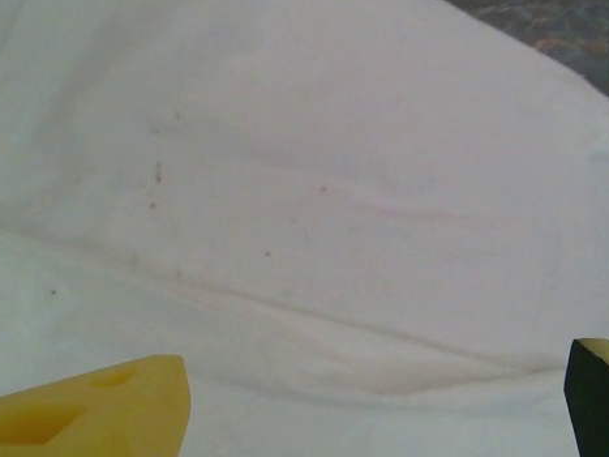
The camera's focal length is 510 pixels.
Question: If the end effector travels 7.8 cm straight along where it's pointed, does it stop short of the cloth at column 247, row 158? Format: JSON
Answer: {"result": true}

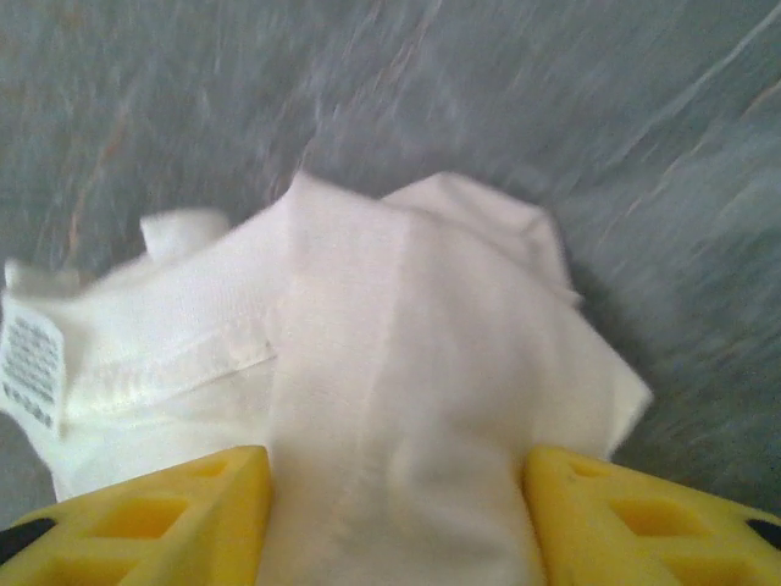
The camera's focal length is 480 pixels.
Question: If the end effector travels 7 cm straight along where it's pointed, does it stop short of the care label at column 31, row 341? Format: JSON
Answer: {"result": false}

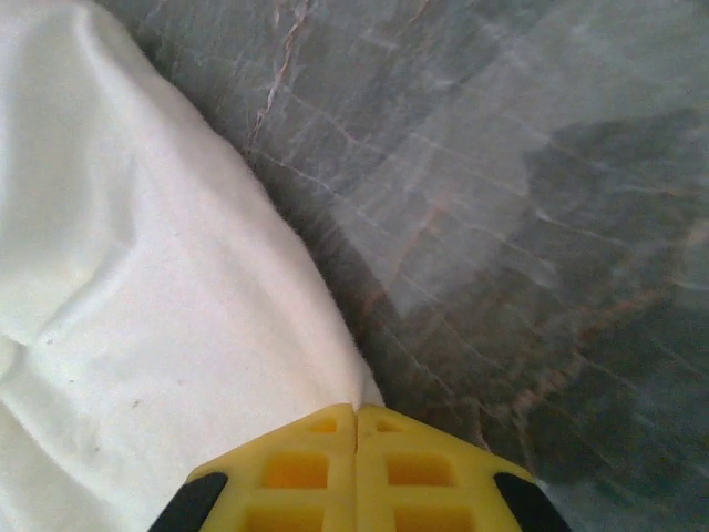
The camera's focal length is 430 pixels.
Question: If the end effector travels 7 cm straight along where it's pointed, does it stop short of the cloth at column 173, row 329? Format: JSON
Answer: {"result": false}

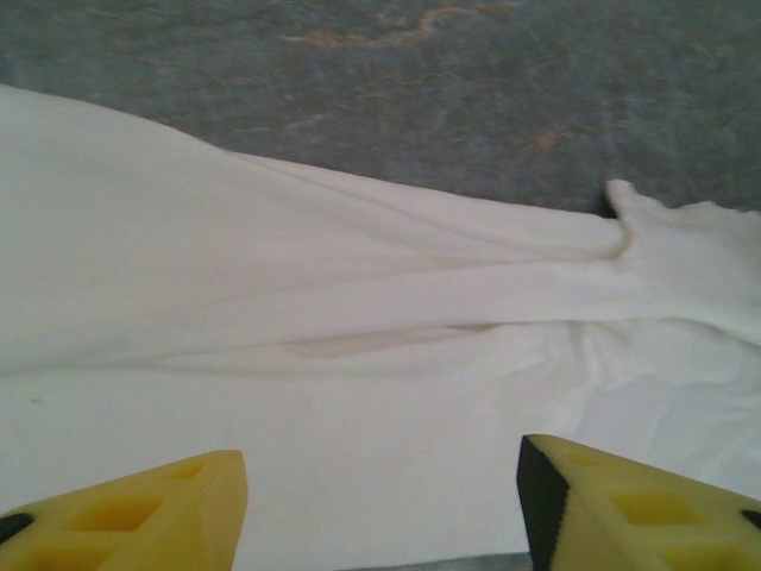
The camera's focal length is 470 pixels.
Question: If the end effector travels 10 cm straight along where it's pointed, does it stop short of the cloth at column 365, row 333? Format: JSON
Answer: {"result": true}

